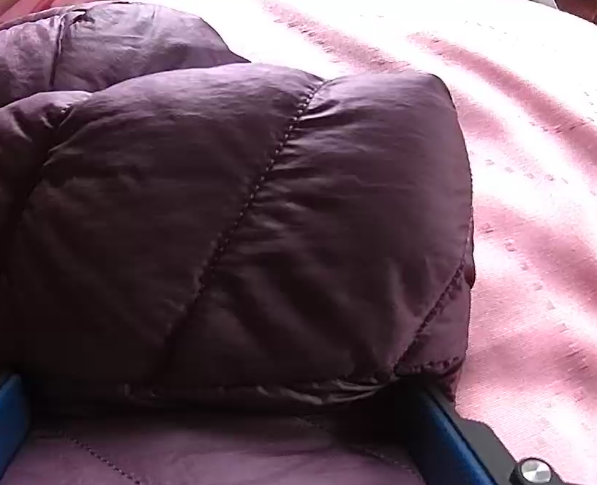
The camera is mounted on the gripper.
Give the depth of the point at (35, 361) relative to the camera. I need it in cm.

Maybe 8.7 cm.

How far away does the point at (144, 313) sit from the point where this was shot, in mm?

Estimated at 84 mm.

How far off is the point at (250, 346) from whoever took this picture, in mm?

It's roughly 84 mm from the lens.

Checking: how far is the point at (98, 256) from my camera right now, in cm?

The camera is 8.5 cm from the point at (98, 256).

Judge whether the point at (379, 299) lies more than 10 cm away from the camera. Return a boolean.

False

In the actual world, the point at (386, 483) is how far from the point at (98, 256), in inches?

Somewhere around 3.1 in.

